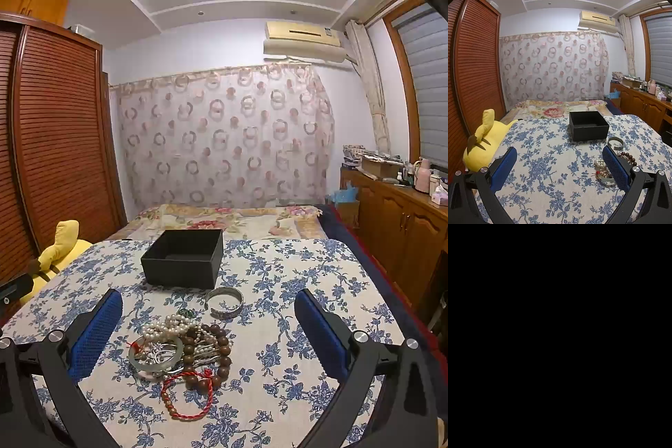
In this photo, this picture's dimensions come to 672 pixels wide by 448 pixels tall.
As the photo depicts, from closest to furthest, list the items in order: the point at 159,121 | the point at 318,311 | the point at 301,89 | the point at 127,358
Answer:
the point at 318,311, the point at 127,358, the point at 301,89, the point at 159,121

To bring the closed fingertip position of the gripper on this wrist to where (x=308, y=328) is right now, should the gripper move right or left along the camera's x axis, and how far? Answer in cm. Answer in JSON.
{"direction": "right", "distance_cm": 5.0}

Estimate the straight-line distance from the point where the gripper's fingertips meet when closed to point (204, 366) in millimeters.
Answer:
152

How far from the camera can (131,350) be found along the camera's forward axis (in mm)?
215

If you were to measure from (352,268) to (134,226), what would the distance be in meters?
1.27

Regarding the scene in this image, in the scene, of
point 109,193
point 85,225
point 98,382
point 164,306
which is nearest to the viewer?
point 98,382

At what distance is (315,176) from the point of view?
6.760 feet

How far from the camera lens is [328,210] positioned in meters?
1.39

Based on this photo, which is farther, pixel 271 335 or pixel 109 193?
pixel 109 193

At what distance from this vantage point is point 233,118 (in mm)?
1968

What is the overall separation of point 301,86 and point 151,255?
87.46 inches

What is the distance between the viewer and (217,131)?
2027 millimetres

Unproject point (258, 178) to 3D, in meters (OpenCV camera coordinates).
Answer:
(0.364, -0.472, 2.170)

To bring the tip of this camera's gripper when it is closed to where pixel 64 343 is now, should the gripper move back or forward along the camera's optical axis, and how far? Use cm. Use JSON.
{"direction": "back", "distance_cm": 7.3}

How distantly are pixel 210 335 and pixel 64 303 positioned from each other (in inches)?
11.70

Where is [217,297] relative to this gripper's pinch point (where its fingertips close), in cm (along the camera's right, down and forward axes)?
(-0.1, 7.7, 20.2)

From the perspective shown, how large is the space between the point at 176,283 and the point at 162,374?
17.7 cm

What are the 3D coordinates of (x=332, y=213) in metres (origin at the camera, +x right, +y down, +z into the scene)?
(0.760, -0.078, 1.346)

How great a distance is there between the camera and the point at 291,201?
2205mm

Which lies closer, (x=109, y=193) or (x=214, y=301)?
(x=214, y=301)

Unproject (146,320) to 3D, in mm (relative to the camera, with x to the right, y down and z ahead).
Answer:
(-116, 146, 282)

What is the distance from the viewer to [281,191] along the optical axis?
2192 millimetres

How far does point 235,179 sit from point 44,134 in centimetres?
179.5

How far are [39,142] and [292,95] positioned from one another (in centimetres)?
214.3

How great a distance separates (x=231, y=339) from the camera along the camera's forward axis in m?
0.25

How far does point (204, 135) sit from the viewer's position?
2.05 metres

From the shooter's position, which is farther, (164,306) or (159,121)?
(159,121)
